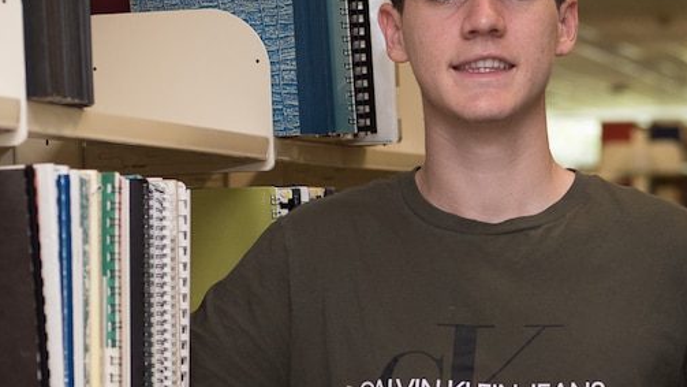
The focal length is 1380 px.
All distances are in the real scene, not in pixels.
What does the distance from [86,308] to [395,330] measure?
49 cm

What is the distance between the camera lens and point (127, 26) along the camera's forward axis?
5.29 ft

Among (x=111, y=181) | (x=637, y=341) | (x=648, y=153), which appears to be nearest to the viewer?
(x=111, y=181)

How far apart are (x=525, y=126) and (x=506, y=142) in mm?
30

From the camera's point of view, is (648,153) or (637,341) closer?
(637,341)

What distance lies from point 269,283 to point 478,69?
348mm

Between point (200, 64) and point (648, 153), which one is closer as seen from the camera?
point (200, 64)

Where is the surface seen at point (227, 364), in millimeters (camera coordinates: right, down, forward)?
(-134, 197, 1586)

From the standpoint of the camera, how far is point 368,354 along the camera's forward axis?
1558 mm

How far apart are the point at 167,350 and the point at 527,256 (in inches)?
18.2

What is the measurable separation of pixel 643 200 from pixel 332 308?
38 cm

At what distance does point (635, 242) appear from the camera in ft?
5.12

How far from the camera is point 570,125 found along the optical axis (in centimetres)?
1808

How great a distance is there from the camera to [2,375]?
3.53 feet

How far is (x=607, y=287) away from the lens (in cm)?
153

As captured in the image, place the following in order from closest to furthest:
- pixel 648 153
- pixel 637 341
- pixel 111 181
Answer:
pixel 111 181
pixel 637 341
pixel 648 153

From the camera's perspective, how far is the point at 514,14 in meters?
1.55

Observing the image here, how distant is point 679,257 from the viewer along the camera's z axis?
5.06 feet

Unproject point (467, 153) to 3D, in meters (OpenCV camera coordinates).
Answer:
(0.14, -0.05, 1.59)

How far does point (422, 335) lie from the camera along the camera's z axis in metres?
1.54

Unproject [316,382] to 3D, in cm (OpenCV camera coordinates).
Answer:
(-3, 22, 160)

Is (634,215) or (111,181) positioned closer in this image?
(111,181)

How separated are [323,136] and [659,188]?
801 cm
